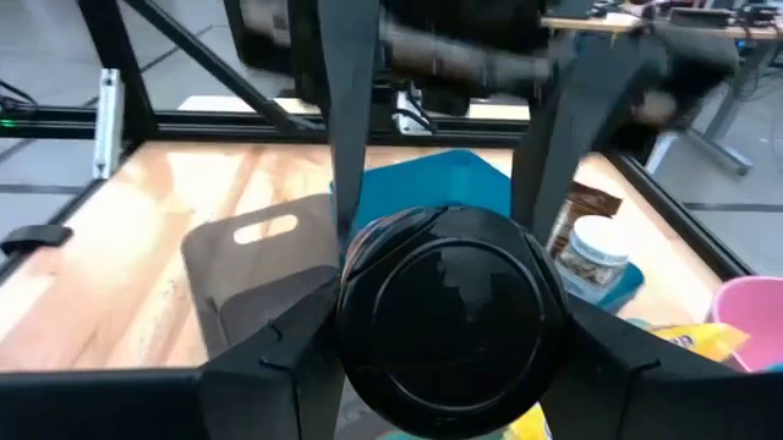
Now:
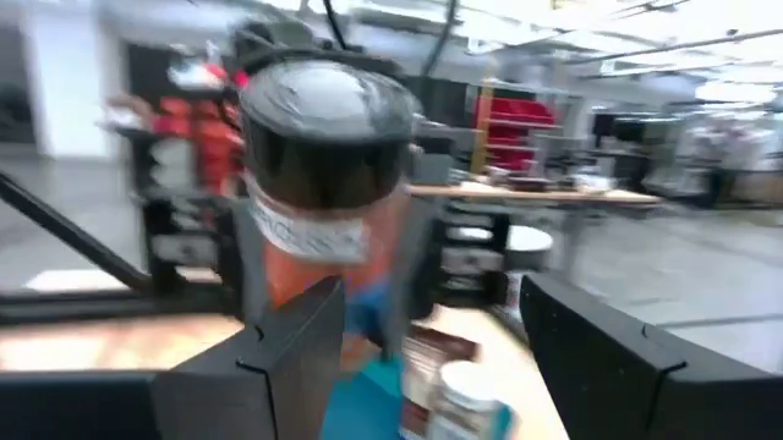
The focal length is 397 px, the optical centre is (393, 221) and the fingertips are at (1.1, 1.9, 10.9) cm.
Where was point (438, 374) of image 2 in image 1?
[568, 227]
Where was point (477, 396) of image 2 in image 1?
[609, 251]
